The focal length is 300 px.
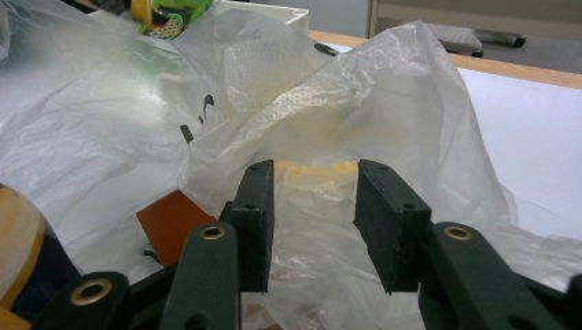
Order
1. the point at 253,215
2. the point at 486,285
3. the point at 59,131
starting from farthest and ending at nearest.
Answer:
the point at 59,131 > the point at 253,215 > the point at 486,285

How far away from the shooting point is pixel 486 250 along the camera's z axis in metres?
0.063

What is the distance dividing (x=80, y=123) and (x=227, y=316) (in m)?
0.346

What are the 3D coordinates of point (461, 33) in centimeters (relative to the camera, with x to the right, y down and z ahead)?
(95.7, -73.1, 165.3)

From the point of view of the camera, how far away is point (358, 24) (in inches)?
56.74

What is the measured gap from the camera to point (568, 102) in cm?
30.8

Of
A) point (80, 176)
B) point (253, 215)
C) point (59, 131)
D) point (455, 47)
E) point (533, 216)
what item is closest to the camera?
point (253, 215)

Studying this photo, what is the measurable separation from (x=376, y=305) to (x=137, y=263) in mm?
150

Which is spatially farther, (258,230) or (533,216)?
(533,216)

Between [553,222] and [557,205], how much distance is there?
1.8 centimetres

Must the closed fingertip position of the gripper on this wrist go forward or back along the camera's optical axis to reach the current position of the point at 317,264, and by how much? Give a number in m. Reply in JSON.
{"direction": "forward", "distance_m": 0.054}

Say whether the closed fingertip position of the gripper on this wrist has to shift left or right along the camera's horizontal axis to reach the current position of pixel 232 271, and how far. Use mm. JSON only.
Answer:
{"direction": "left", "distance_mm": 20}

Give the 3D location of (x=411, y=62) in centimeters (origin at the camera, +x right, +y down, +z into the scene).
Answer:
(5.4, -4.6, 13.3)

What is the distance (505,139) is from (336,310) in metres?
0.234

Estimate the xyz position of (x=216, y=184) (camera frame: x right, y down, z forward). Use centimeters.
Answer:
(-3.3, 0.9, 13.2)

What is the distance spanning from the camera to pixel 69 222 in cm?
23.0

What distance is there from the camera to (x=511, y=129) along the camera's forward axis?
282mm

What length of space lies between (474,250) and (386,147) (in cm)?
9.3

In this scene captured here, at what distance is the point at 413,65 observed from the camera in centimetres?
13.3

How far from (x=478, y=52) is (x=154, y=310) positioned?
1.988 m

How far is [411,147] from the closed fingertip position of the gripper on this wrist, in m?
0.071

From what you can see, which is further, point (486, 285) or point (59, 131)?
point (59, 131)

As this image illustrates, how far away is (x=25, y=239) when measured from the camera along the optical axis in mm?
87

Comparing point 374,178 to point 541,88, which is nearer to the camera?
point 374,178

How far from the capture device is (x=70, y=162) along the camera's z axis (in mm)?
271

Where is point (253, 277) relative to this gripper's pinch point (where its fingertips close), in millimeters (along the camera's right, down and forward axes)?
(-19, 23, -35)

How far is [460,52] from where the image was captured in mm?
1640
